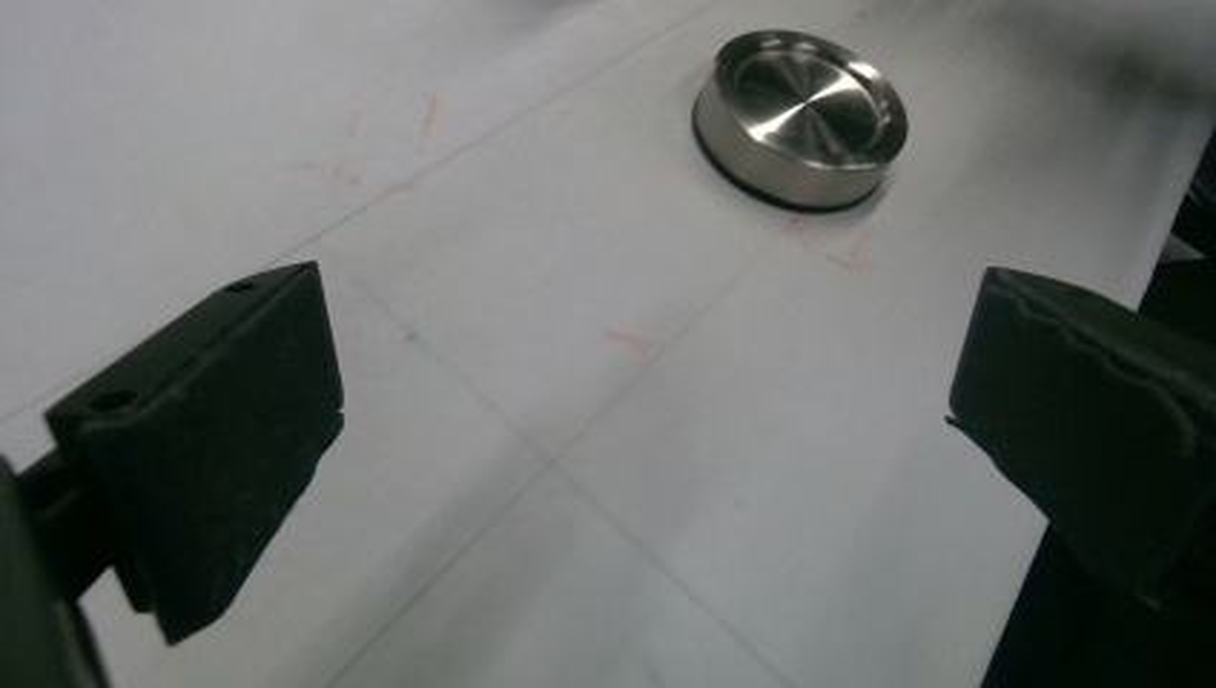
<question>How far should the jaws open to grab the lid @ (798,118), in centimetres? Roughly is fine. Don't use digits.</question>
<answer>Seven centimetres.</answer>
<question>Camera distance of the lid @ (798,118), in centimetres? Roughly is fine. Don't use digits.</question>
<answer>Twenty-one centimetres.</answer>
